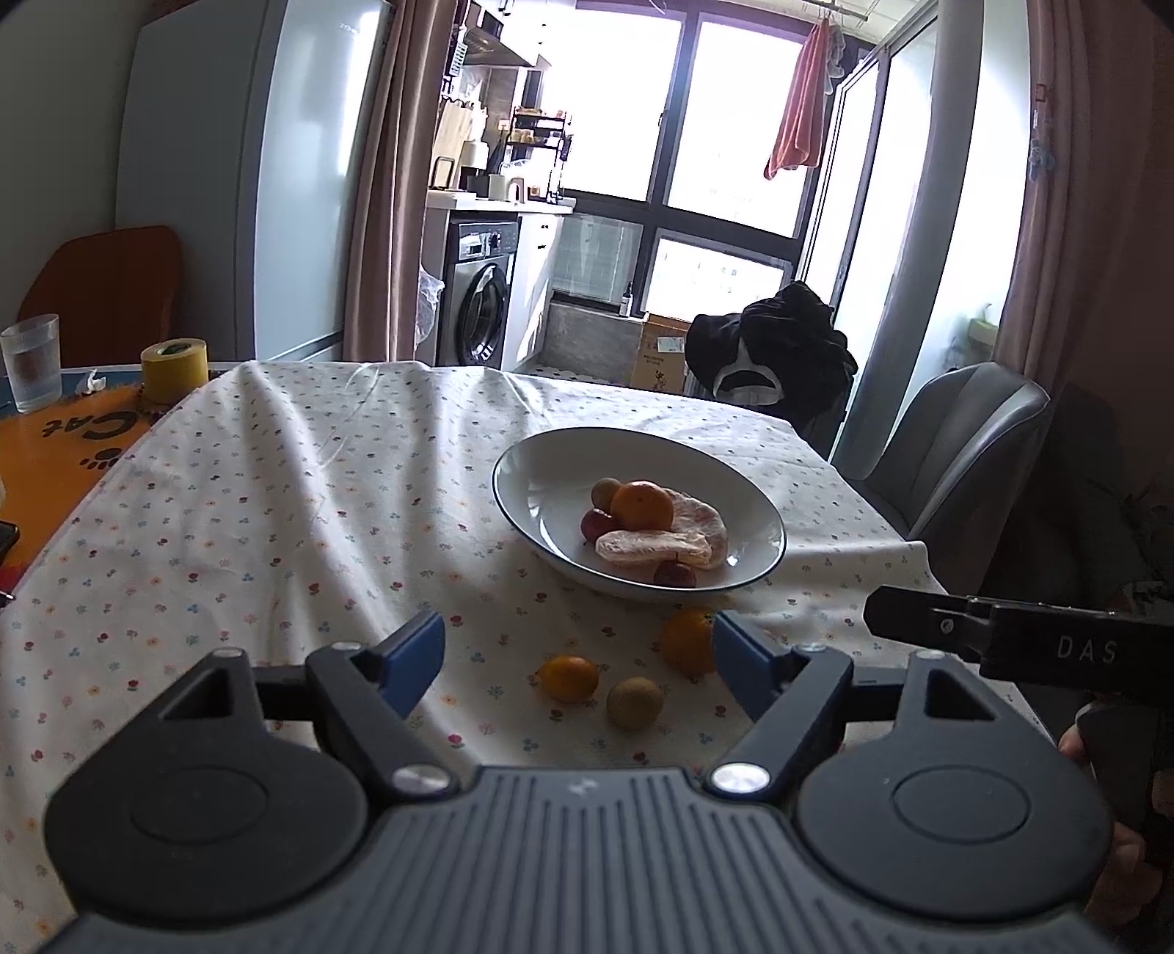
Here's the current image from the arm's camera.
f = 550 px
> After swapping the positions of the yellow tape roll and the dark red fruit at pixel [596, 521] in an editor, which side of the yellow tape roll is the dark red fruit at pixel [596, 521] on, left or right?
Left
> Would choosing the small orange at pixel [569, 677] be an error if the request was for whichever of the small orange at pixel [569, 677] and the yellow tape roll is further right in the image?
No
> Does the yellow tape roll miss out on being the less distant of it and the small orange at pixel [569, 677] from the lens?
Yes
